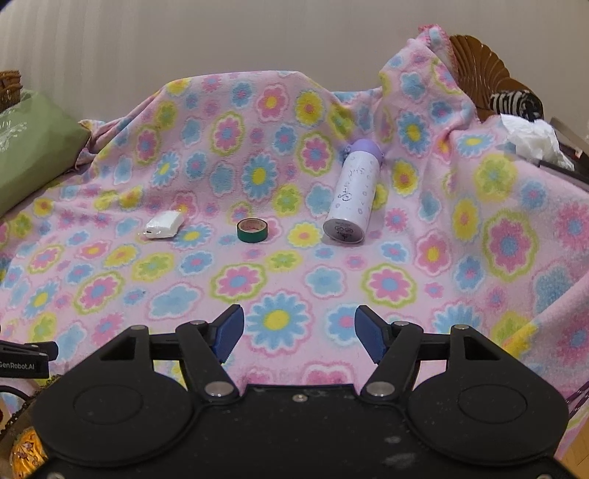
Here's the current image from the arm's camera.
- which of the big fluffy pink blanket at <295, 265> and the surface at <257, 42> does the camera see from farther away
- I'd go with the surface at <257, 42>.
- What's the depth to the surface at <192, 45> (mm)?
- I'd estimate 423mm.
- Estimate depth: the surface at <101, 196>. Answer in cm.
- 44.7cm.
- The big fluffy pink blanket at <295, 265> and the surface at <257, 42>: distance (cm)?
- 43.4cm or so.
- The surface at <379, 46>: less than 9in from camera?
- nope
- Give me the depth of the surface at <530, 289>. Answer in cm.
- About 17.0cm from the camera.
